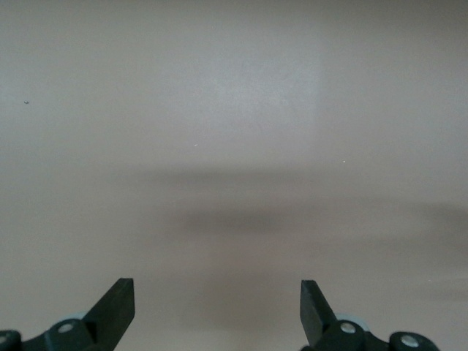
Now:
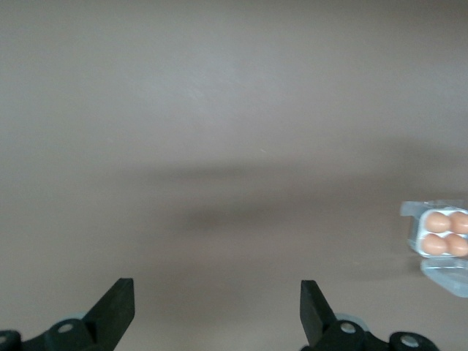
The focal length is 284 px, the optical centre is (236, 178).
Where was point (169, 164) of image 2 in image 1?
[251, 172]
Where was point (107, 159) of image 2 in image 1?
[192, 165]
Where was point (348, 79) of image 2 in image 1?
[438, 93]
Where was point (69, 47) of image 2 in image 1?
[166, 56]
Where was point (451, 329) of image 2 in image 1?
out of view
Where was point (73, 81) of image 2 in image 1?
[166, 88]
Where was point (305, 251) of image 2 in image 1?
[379, 266]
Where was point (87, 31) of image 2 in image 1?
[184, 41]
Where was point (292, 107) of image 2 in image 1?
[378, 120]
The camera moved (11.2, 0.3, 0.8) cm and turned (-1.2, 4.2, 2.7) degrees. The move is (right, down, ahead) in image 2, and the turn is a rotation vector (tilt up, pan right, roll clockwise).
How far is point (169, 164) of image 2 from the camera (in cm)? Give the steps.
In image 1: (251, 172)
Lens distortion: small
Without the rotation = (251, 172) rotated by (1.2, -4.2, -2.7) degrees = (230, 166)
Shift in x = 230 − 169 = 61 px
Pixels from centre = 230 − 236 = -6 px
Depth = (focal length × move right − pixels from centre × move ahead) ÷ shift = (284 × 11.2 − (-6) × 0.8) ÷ 61 = (3180.8 − (-4.8)) ÷ 61 = 3185.6 ÷ 61 = 52.2 cm
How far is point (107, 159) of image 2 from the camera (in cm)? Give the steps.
In image 1: (192, 165)
Lens distortion: small
Without the rotation = (192, 165) rotated by (1.2, -4.2, -2.7) degrees = (170, 161)
Shift in x = 170 − 107 = 63 px
Pixels from centre = 170 − 236 = -66 px
Depth = (focal length × move right − pixels from centre × move ahead) ÷ shift = (284 × 11.2 − (-66) × 0.8) ÷ 63 = (3180.8 − (-52.8)) ÷ 63 = 3233.6 ÷ 63 = 51.3 cm
